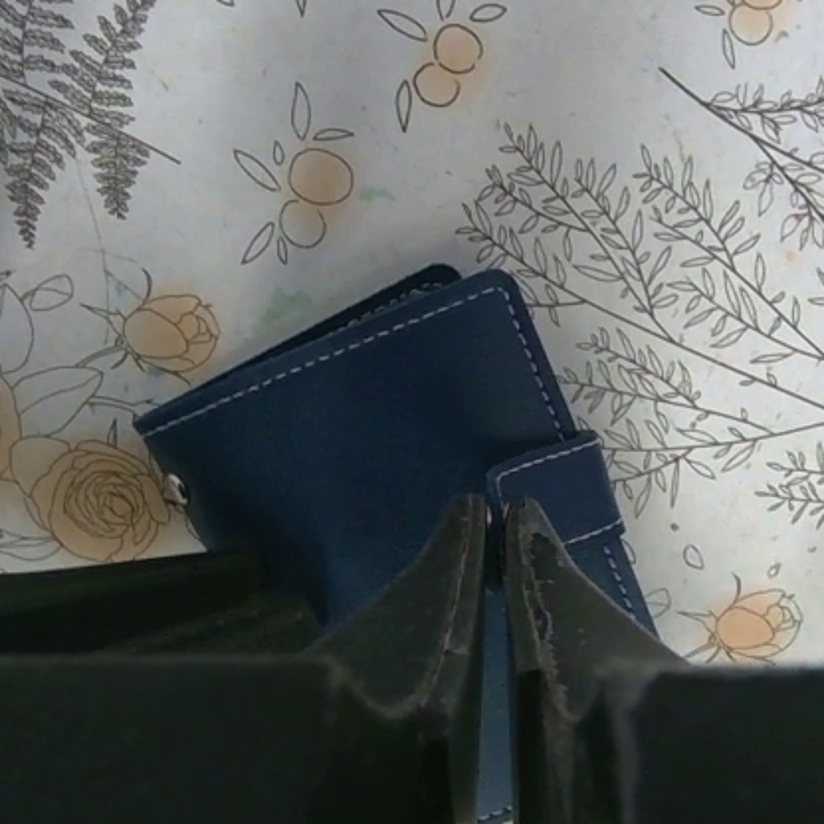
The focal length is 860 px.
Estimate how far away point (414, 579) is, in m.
0.104
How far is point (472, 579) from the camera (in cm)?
11.0
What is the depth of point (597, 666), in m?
0.079
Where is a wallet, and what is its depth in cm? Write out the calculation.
Position in the image: (397, 412)
Edges: (278, 583), (576, 428)
Apparent size = √((576 - 278)² + (583 - 428)²) = 336 px
Real size ≈ 6.8 cm
Distance from the camera = focal length · real size / apparent size = 860 · 6.8 / 336 = 17.4 cm
